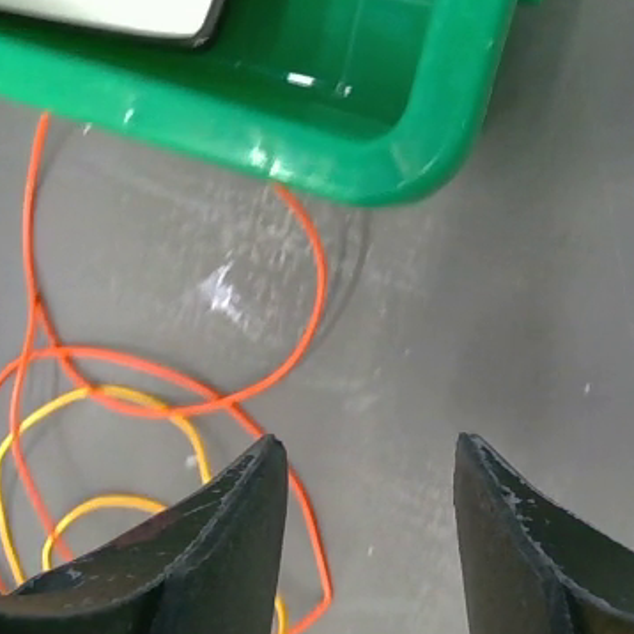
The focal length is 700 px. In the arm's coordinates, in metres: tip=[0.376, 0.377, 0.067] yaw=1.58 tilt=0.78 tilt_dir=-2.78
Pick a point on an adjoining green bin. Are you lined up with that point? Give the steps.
Adjoining green bin: pixel (342, 82)
Spot straight below the gripper: (424, 405)
Offset right in the picture ~ -0.020 m
Offset up in the picture ~ 0.085 m
Picture right, in the arm's axes = (cos(yaw), sin(yaw)) = (cos(1.58), sin(1.58)) = (-0.009, 1.000)
Picture up, in the arm's axes = (-sin(yaw), cos(yaw)) = (-1.000, -0.009)
Move = offset right * picture right + offset up * picture up = -0.020 * (-0.009, 1.000) + 0.085 * (-1.000, -0.009) = (-0.085, -0.021) m
Goal = tip + move = (0.376, 0.377) + (-0.085, -0.021) = (0.291, 0.356) m
Distance to move = sqrt((-0.085)**2 + (-0.021)**2) = 0.088 m
Lined up (within 0.02 m)? 0.088 >= 0.02, so no
